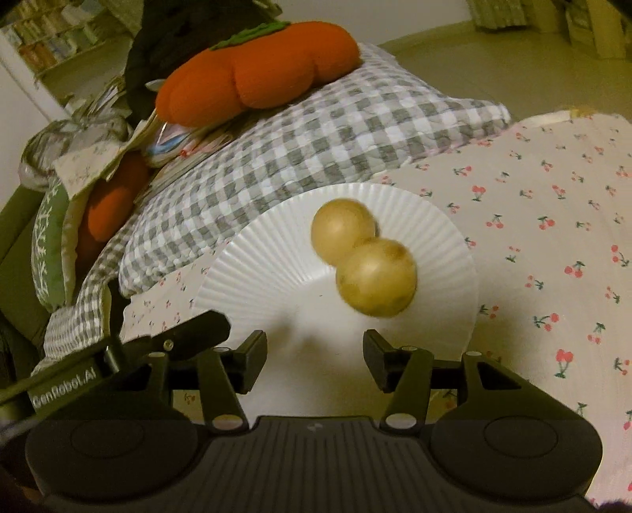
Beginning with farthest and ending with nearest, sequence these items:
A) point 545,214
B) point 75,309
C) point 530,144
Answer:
1. point 75,309
2. point 530,144
3. point 545,214

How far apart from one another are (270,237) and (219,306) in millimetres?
77

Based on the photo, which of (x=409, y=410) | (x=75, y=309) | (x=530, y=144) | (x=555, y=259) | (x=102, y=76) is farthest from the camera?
(x=102, y=76)

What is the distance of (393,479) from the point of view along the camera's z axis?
0.039 meters

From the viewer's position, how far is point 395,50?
1.614 m

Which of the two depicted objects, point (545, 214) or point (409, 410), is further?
point (545, 214)

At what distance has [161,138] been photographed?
20.98 inches

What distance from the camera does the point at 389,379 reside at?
0.097 metres

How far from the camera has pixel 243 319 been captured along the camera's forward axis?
0.238 m

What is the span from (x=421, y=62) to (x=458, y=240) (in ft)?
5.902

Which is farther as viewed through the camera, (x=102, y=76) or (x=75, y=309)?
(x=102, y=76)

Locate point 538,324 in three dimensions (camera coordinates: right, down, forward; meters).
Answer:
(0.142, 0.035, 0.143)

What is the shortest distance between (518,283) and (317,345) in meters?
0.153

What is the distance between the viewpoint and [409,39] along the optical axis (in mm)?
1539

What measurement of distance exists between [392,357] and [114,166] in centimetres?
63.2

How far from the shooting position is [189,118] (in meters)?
0.377

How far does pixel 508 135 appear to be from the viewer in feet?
0.763

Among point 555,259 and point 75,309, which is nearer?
point 555,259

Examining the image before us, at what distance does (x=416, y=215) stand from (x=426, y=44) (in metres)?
2.167

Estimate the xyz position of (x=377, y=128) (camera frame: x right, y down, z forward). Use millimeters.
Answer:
(67, -145, 277)

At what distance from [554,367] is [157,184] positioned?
2.019 ft

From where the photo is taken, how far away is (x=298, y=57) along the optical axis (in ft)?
1.088

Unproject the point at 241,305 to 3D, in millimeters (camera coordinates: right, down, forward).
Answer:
(-62, 32, 246)
